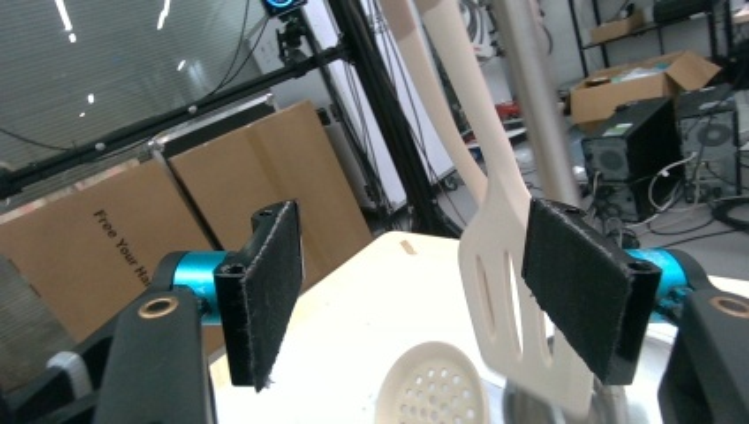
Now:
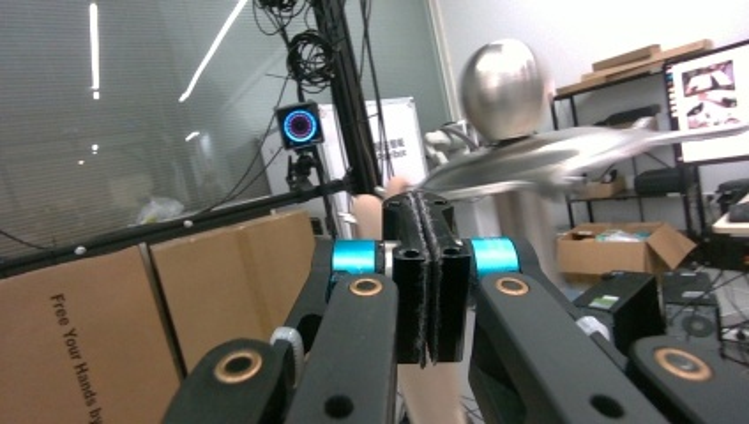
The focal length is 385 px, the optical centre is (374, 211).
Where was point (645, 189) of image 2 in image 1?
[666, 17]
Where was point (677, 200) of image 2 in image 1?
[701, 22]
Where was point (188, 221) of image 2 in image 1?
[192, 107]
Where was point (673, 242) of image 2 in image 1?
[696, 69]
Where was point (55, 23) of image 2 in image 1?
out of view
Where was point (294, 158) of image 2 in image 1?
[281, 28]
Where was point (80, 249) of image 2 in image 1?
[100, 146]
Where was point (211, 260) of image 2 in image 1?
[227, 162]
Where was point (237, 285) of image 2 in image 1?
[258, 182]
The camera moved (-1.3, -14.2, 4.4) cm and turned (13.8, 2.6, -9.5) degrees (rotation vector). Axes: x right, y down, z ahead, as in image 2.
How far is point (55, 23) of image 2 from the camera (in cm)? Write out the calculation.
Same point in image 1: out of view, so can't triangulate
Depth ~ 212.3 cm
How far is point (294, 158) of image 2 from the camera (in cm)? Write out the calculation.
Same point in image 1: (281, 28)
Lens distortion: small
Corrected for the turn = (281, 28) rotated by (-13.8, -2.6, 9.5) degrees = (293, 117)
Shift in y = 117 - 158 = -41 px
Pixels from centre = 117 - 211 = -94 px
Depth = (focal length * move down - pixels from centre * move ahead) / shift = (385 * (-14.2) - (-94) * 4.4) / (-41) = (-5467 - (-413.6)) / (-41) = -5053.4 / (-41) = 123.3 cm
